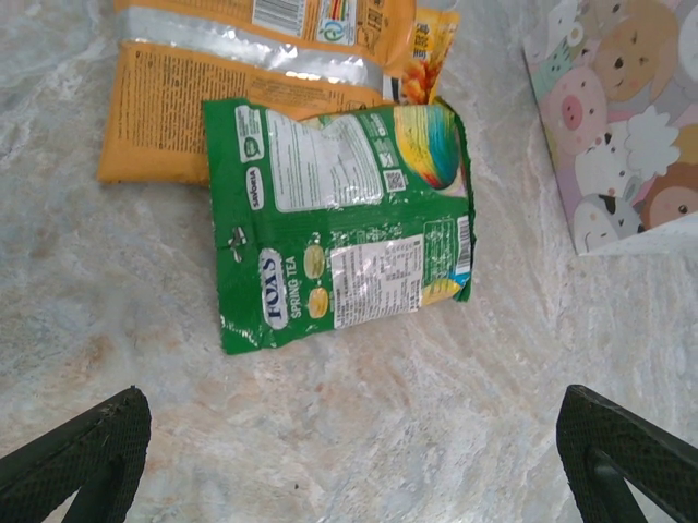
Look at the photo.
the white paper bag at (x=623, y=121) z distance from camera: 293 mm
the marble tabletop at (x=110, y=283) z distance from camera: 223 mm
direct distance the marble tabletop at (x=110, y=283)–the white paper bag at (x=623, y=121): 341 mm
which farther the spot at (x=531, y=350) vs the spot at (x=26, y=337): The spot at (x=531, y=350)
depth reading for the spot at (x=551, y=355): 303 mm
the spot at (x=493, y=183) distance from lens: 333 mm
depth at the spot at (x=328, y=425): 239 mm
